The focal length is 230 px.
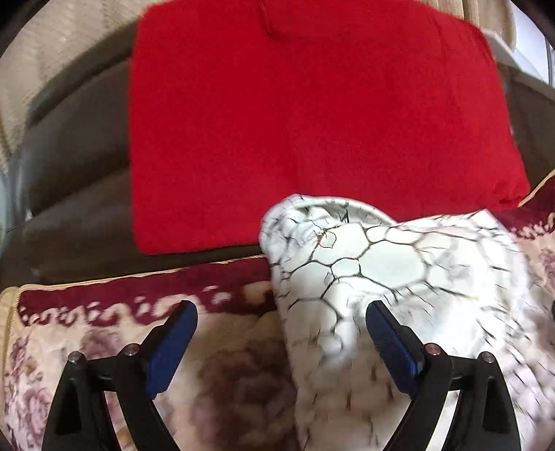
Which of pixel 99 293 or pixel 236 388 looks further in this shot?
pixel 99 293

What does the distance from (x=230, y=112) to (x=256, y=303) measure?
0.231 metres

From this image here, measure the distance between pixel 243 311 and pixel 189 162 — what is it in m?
0.190

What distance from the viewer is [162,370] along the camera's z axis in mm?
65

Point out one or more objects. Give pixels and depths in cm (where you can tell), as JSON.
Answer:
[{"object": "garment", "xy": [397, 278]}, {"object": "floral blanket", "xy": [98, 340]}, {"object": "big red cushion", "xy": [302, 110], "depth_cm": 26.6}]

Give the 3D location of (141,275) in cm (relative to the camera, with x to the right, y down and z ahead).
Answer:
(-20.4, 7.1, 28.7)

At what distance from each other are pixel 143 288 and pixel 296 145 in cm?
27.3

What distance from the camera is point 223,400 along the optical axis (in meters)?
0.139

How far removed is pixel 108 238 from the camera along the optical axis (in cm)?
28.2

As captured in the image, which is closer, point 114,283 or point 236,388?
point 236,388

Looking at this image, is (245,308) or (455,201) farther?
(455,201)

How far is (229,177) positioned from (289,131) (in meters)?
0.096

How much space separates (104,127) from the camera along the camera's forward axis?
0.863ft

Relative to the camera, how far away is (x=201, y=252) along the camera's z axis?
297 millimetres

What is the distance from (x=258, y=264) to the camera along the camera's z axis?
269 millimetres

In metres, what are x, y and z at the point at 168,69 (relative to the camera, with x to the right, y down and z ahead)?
(-0.153, -0.224, 0.232)

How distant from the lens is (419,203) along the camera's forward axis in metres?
0.293

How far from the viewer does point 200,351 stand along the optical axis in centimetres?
17.5
